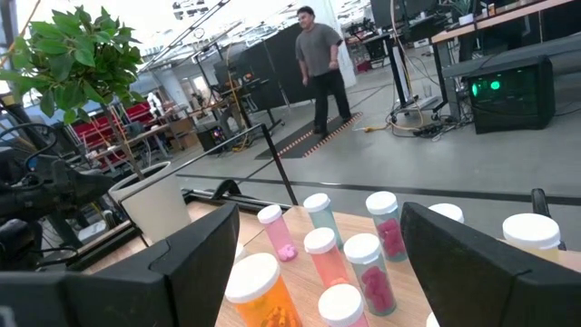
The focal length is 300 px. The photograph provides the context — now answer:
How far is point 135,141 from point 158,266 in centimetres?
528.0

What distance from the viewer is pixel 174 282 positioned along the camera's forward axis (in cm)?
6.1

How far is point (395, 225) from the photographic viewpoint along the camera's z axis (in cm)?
26.3

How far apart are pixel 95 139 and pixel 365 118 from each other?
13.238ft

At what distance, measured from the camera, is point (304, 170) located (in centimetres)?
306.7

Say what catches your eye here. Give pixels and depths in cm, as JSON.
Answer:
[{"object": "bottles", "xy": [364, 263], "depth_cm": 20.8}]

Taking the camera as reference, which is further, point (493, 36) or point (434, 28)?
point (434, 28)

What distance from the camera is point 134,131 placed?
15.619ft

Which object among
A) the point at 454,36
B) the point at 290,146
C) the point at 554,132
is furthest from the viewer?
the point at 290,146

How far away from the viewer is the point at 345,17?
5.090 m

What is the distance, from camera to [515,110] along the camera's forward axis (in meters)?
2.207

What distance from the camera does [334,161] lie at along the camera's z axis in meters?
3.004

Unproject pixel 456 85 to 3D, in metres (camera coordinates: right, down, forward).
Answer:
(1.492, -0.742, 2.712)

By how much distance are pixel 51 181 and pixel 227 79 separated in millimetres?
4908

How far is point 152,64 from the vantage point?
5.034 meters

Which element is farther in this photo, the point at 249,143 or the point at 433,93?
the point at 249,143

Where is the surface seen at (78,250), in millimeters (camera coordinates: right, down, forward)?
(-510, 198, 685)

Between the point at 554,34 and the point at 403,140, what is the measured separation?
51.91 inches
